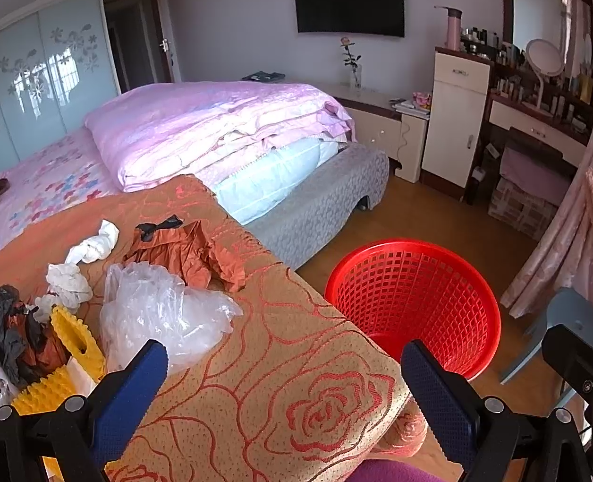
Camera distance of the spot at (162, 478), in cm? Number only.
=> 12.5
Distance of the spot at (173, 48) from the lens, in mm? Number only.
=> 3138
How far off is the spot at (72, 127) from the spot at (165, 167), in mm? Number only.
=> 3130
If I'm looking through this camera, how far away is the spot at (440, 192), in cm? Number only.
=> 149.0
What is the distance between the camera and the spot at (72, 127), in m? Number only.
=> 2.479
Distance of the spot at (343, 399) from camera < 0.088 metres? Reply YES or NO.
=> NO
